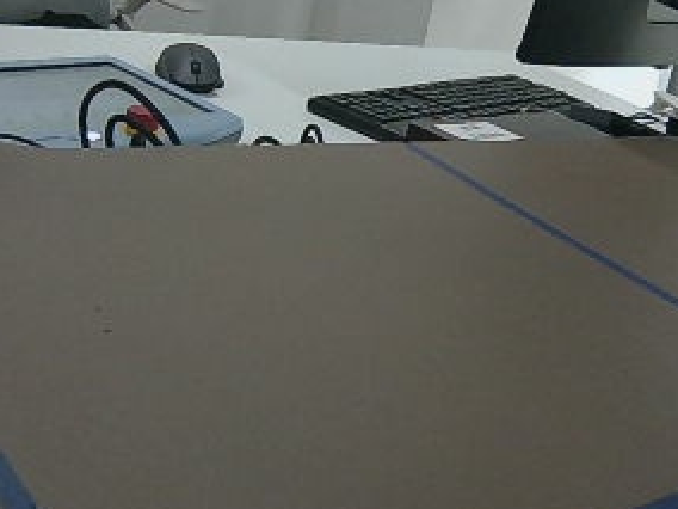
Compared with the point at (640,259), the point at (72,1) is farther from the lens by 142 cm.
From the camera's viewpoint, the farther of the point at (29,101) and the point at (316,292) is the point at (29,101).
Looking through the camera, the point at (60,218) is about 58 cm away.
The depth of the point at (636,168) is 87 cm.
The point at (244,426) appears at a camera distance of 43 cm.
